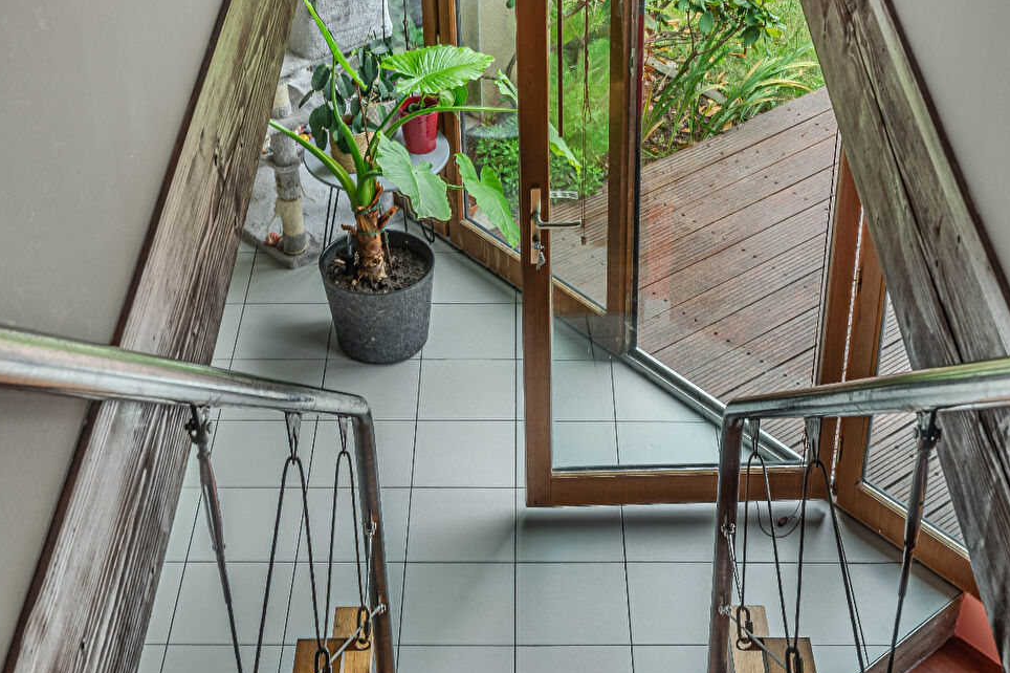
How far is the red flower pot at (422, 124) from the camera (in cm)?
474.6
